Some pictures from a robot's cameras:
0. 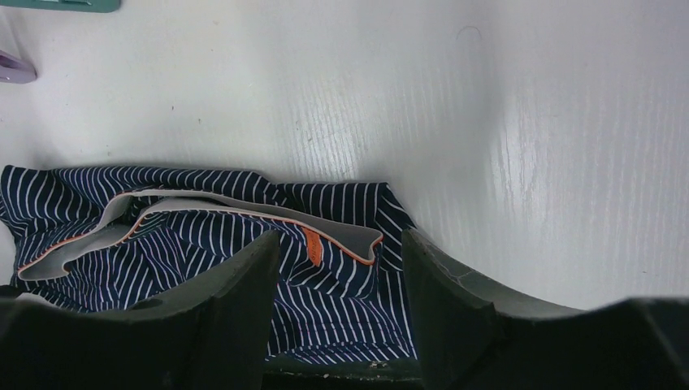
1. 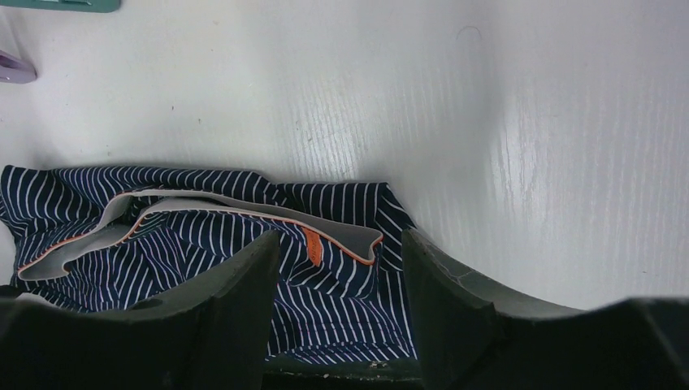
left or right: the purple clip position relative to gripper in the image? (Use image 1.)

left

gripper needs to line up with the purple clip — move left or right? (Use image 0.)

left

